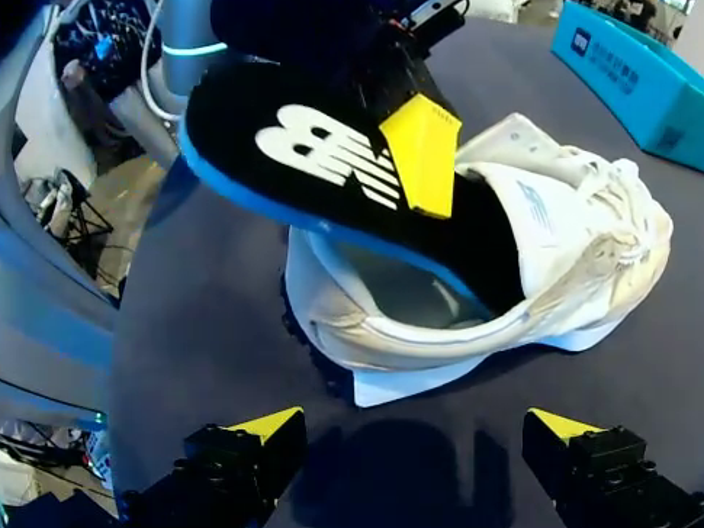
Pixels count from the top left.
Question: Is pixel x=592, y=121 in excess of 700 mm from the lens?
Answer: No.

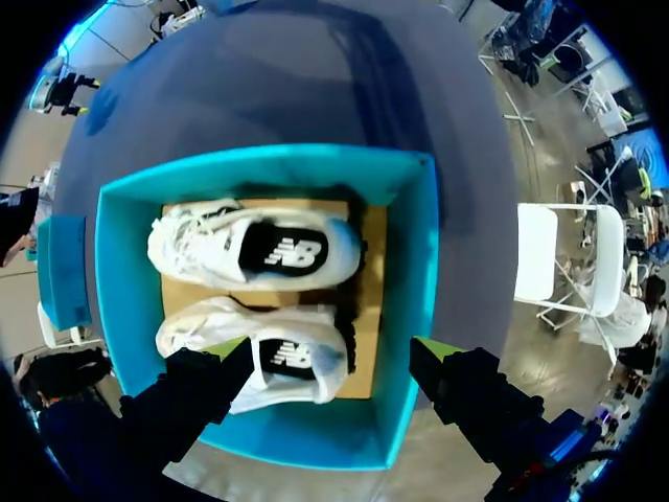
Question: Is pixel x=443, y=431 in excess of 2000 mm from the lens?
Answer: No.

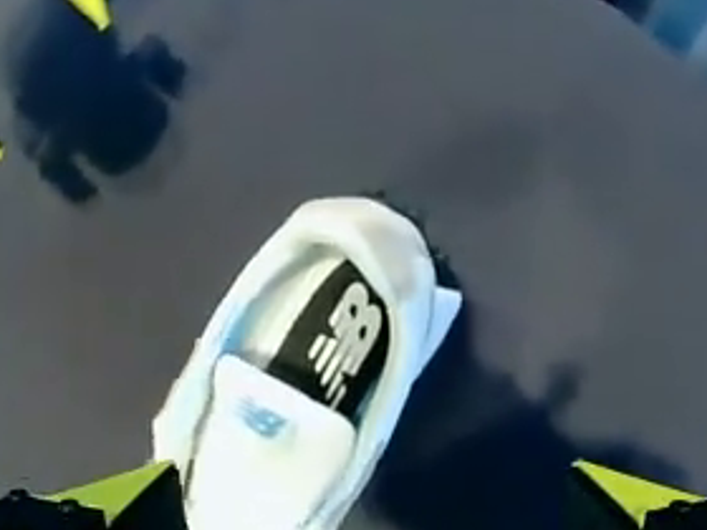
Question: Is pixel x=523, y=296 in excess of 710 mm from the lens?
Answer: No.

